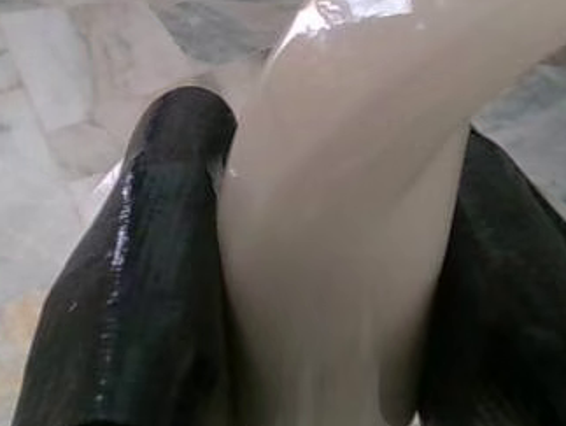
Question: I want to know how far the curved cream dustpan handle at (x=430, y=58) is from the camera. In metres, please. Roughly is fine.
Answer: 0.09 m from the camera.

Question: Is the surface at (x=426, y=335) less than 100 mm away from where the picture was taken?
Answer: yes

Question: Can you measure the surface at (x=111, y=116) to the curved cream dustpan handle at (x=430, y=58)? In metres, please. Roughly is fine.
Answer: Estimated: 1.12 m.

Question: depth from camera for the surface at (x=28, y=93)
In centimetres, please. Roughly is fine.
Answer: It's roughly 115 cm from the lens.

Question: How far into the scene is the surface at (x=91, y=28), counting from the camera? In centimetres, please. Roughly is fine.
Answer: The surface at (x=91, y=28) sits about 131 cm away.

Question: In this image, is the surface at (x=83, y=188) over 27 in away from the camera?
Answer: yes

